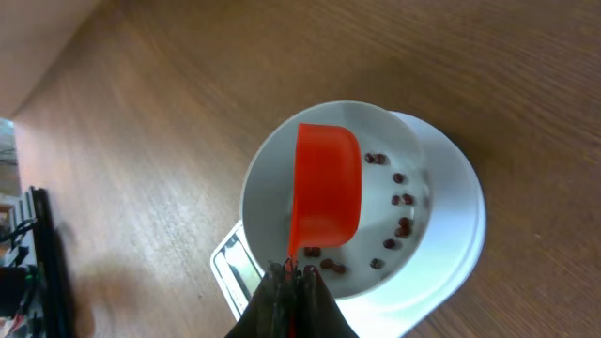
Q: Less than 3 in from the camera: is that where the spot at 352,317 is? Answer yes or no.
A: No.
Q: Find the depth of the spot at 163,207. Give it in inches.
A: Around 14.7 in.
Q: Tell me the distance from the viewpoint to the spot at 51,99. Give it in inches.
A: Around 26.0 in.
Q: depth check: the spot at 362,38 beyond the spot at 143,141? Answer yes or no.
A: No.
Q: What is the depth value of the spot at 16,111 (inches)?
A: Around 29.2 in.
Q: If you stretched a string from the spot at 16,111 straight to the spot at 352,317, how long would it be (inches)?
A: Around 36.9 in.
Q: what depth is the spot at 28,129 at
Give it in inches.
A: Around 26.3 in.
